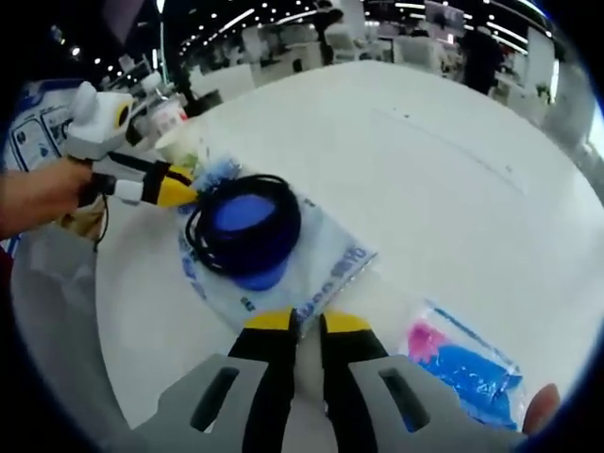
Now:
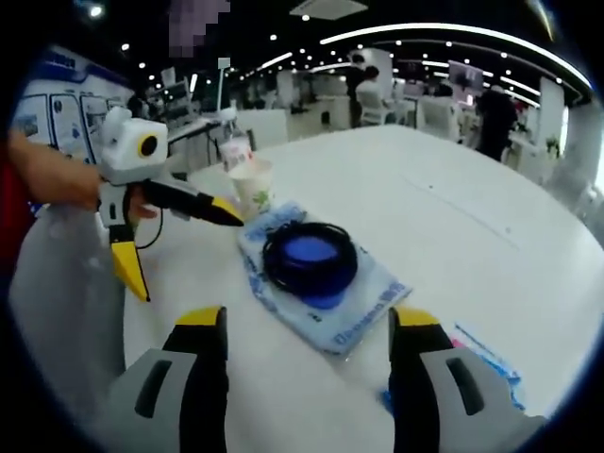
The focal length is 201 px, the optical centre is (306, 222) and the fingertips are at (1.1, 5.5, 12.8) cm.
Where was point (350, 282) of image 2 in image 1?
[292, 249]
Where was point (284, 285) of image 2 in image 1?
[213, 265]
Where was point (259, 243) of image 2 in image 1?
[187, 217]
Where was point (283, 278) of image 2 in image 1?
[212, 256]
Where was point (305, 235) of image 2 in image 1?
[238, 195]
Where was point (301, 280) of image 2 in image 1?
[231, 256]
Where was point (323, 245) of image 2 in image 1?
[257, 204]
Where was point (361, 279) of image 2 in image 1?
[308, 244]
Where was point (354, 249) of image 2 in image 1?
[296, 204]
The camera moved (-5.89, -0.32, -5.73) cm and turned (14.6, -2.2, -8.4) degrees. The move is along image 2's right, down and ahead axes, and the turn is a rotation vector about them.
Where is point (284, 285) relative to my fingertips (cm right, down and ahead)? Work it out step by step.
Match in image 1: (213, 265)
Lens distortion: too large to triangulate
Estimated depth ≈ 20.2 cm
Right of the camera ≈ -2.3 cm
Down from the camera ≈ 6.6 cm
Offset = (right, down, depth) - fingertips = (-2.3, 6.6, 20.2) - (1.1, 5.5, 12.8) = (-3.4, 1.1, 7.4) cm
Is that point where the fingertips would close? no
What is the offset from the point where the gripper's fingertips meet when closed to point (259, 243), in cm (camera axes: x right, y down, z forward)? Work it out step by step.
Match in image 1: (187, 217)
Lens distortion: too large to triangulate
Estimated depth ≈ 25.9 cm
Right of the camera ≈ -6.2 cm
Down from the camera ≈ 2.8 cm
Offset = (right, down, depth) - fingertips = (-6.2, 2.8, 25.9) - (1.1, 5.5, 12.8) = (-7.3, -2.7, 13.1) cm
Is that point where the fingertips would close? no
